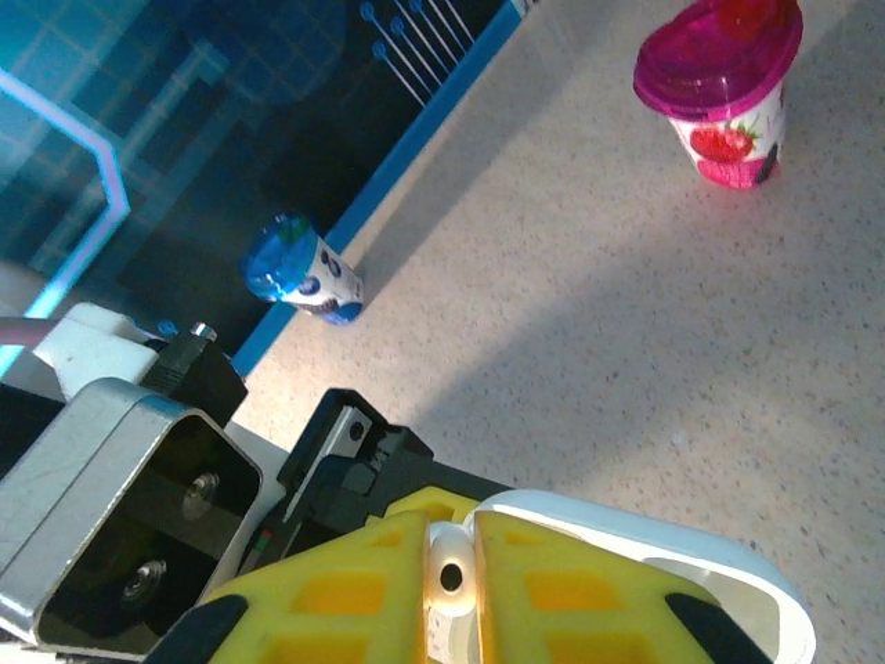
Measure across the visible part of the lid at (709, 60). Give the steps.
Actual size ~ 9.0 cm
Edges: (638, 60), (791, 60)
Apparent size = 791 - 638 = 153 px
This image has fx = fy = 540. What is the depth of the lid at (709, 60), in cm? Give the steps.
Distance = focal length * actual size / apparent size = 540 * 9.0 / 153 = 31.8 cm
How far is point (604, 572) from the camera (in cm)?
6.9
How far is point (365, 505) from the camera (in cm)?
13.7
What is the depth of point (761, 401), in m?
0.326
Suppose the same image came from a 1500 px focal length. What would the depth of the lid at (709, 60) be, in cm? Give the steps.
Distance = focal length * actual size / apparent size = 1500 * 9.0 / 153 = 88.2 cm
